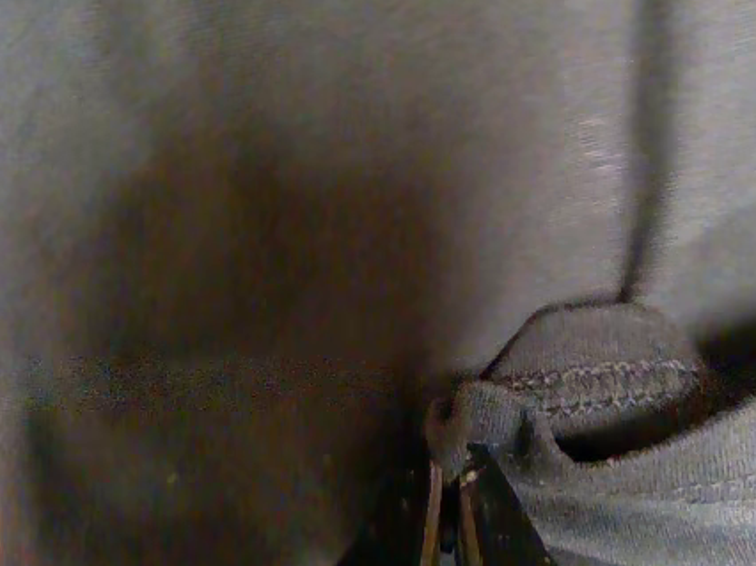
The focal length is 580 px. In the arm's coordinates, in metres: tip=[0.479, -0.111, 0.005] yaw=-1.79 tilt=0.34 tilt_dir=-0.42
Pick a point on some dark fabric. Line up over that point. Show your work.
Dark fabric: at (302, 155)
Going straight down, the gripper lands at: (444, 444)
Gap right in the picture: about -0.024 m
Gap up in the picture: about 0.051 m
Picture right, in the arm's axes = (cos(yaw), sin(yaw)) = (cos(-1.79), sin(-1.79)) = (-0.217, -0.976)
Picture up, in the arm's axes = (-sin(yaw), cos(yaw)) = (0.976, -0.217)
Move = gap right * picture right + gap up * picture up = -0.024 * (-0.217, -0.976) + 0.051 * (0.976, -0.217) = (0.055, 0.012) m
Goal = tip + move = (0.479, -0.111) + (0.055, 0.012) = (0.534, -0.099) m
Length of the move = sqrt(0.055^2 + 0.012^2) = 0.056 m
Lined up before moving (within 0.02 m)? 0.056 >= 0.02, so no
